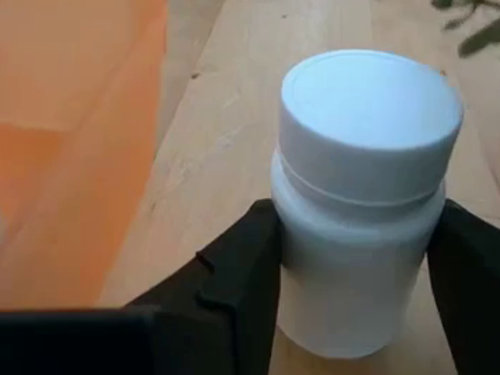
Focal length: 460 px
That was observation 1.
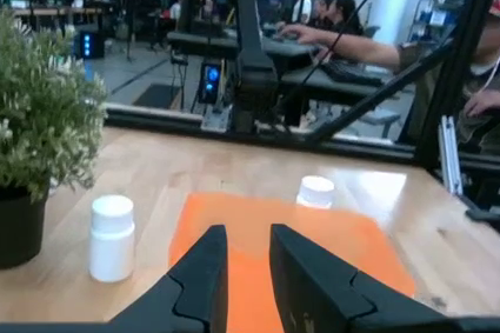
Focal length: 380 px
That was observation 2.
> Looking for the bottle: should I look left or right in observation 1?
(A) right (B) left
A
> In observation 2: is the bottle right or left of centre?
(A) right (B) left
B
